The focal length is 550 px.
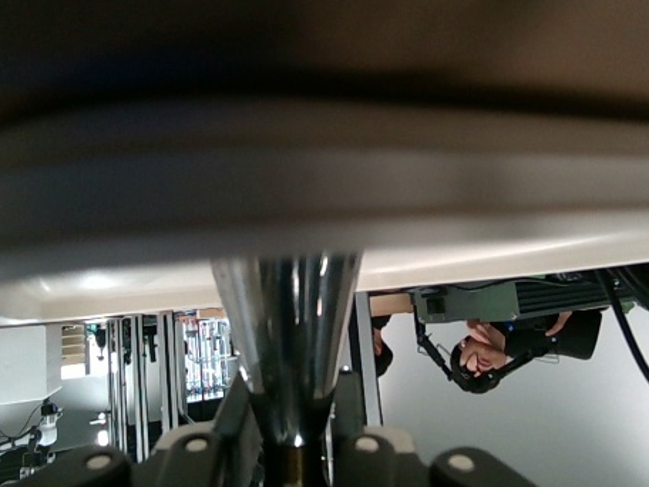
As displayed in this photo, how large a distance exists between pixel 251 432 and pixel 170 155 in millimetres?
100

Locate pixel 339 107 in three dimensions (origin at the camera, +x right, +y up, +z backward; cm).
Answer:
(0.2, 1.6, -6.6)

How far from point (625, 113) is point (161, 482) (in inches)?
3.97

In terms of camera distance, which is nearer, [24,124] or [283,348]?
[24,124]

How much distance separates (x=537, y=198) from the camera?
8.2cm

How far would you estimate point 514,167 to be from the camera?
75 mm

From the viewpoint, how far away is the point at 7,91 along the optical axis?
0.199ft

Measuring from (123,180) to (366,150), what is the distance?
0.095 feet

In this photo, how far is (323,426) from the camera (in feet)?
0.444

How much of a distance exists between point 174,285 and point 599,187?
263 mm

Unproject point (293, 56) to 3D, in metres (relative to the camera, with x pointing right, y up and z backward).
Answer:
(-0.003, 0.020, -0.059)

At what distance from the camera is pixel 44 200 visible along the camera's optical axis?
0.066 m

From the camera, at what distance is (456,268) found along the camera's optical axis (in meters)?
0.387

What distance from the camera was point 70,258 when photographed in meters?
0.071

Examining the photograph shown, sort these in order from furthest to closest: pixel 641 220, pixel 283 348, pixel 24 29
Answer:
1. pixel 283 348
2. pixel 641 220
3. pixel 24 29

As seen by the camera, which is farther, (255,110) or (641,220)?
(641,220)

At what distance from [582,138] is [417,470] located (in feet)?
0.255

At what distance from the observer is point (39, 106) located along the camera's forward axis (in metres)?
0.063

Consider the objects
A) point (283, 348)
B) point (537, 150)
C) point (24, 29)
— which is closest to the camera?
point (24, 29)

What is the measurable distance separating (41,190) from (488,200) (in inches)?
2.33

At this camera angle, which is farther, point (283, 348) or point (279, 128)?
point (283, 348)

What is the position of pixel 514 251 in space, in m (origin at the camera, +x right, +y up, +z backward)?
(0.101, -0.004, -0.293)

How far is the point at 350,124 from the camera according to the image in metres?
0.065
